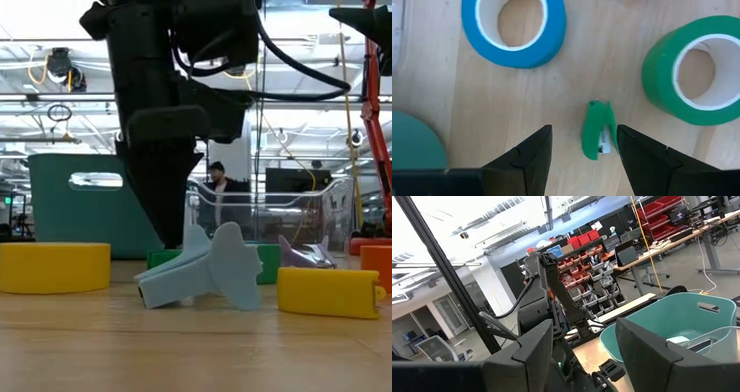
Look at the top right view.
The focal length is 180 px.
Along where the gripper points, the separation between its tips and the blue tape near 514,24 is 4.1 centimeters.
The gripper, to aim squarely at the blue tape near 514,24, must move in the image up.
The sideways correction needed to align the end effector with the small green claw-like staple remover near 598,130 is 1.0 centimeters right.
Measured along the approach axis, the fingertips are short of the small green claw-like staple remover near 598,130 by 0.5 centimeters.
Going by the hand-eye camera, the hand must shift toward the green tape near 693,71 up.
